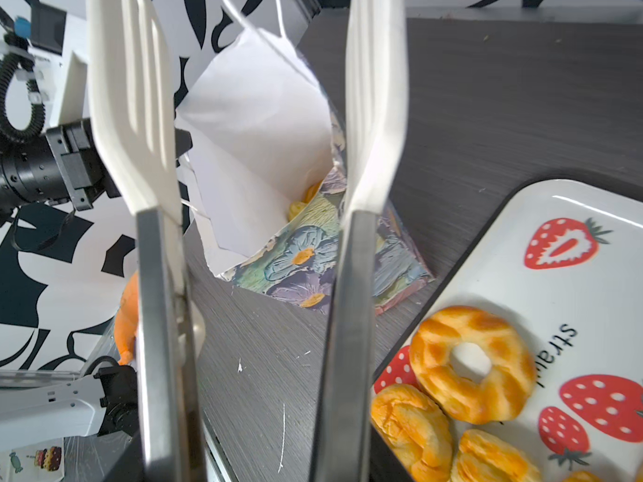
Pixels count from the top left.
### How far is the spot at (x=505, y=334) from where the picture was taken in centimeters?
34.4 cm

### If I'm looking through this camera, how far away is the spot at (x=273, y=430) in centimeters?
44.5 cm

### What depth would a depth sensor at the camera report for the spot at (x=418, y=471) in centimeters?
32.6 cm

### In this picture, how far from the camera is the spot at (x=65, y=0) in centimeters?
41.0 cm

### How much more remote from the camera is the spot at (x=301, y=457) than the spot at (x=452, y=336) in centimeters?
5.5 cm

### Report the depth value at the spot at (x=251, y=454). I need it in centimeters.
45.0 cm

